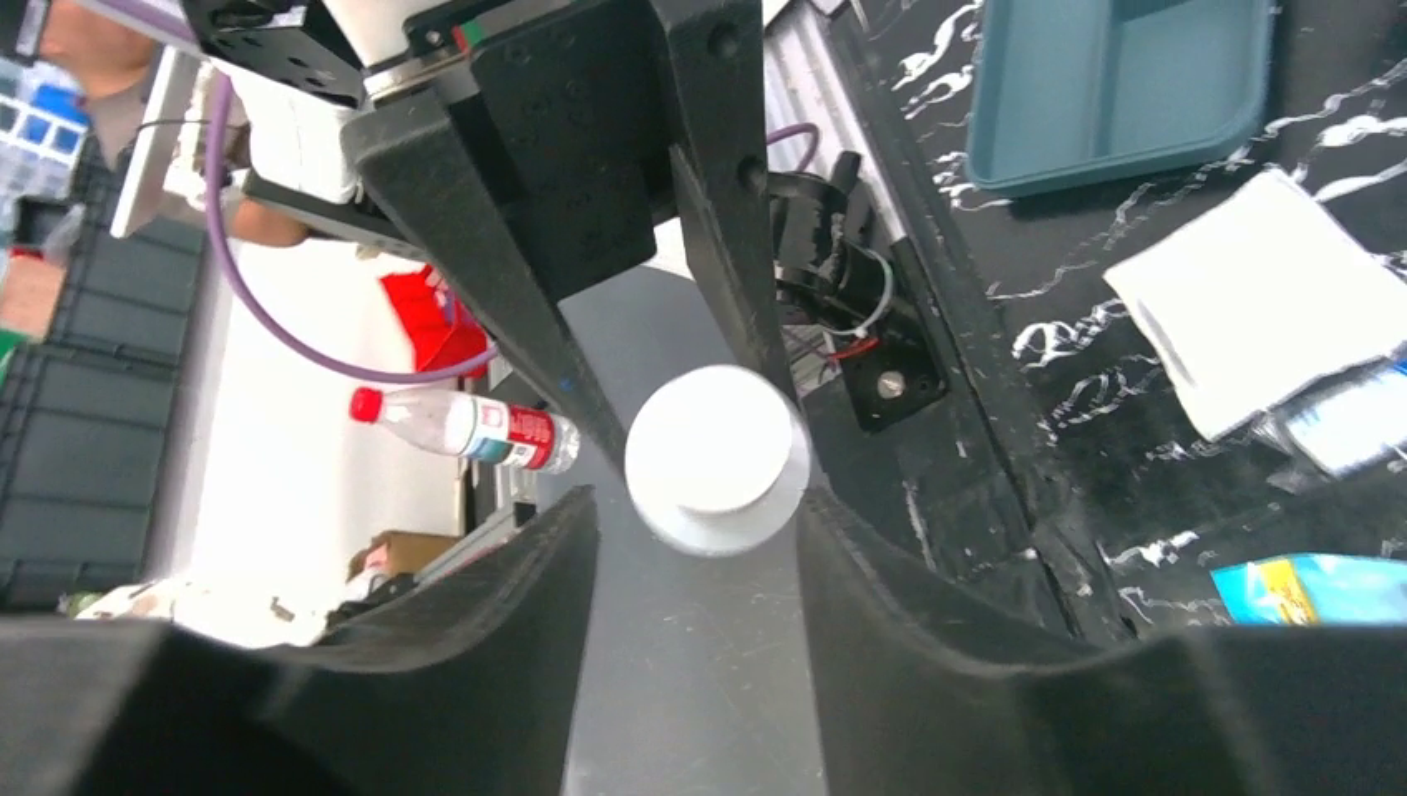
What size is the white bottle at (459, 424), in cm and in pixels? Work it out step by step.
Real size ≈ 22.6 cm
Opposite edges: (353, 401), (578, 451)
Apparent size = sqrt((578 - 353)^2 + (451 - 401)^2) = 230 px
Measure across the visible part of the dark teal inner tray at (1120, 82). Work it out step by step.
Real size ≈ 16.4 cm
Opposite edges: (974, 98), (1265, 98)
Apparent size = 1265 - 974 = 291 px
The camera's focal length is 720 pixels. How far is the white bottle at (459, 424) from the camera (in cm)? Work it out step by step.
Depth = focal length * real size / apparent size = 720 * 22.6 / 230 = 70.7 cm
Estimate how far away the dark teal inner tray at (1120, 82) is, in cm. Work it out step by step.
Depth = focal length * real size / apparent size = 720 * 16.4 / 291 = 40.6 cm
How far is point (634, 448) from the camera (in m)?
0.15
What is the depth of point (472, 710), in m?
0.07
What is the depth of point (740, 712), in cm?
53.9
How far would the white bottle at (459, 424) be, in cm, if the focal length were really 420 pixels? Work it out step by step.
Depth = focal length * real size / apparent size = 420 * 22.6 / 230 = 41.3 cm
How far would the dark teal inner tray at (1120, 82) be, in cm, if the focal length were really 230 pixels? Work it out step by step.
Depth = focal length * real size / apparent size = 230 * 16.4 / 291 = 13.0 cm
